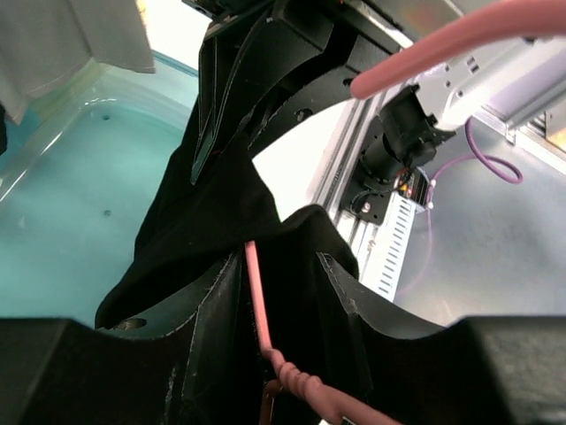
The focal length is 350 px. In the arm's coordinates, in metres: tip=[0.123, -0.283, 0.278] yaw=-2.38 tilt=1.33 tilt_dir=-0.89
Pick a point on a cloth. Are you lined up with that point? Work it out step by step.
Cloth: at (49, 37)
Where the gripper would land if it went straight down: (279, 260)
Error right in the picture ≈ -0.156 m
Error up in the picture ≈ 0.179 m
Picture right, in the arm's axes = (cos(yaw), sin(yaw)) = (cos(-2.38), sin(-2.38)) = (-0.724, -0.690)
Picture up, in the arm's axes = (-sin(yaw), cos(yaw)) = (0.690, -0.724)
Move = error right · picture right + error up · picture up = -0.156 · (-0.724, -0.690) + 0.179 · (0.690, -0.724) = (0.236, -0.022) m
Target = tip + move = (0.123, -0.283) + (0.236, -0.022) = (0.359, -0.305) m
Length of the move = √(0.236² + (-0.022)²) = 0.237 m
Lined up (within 0.02 m)? 0.237 ≥ 0.02, so no
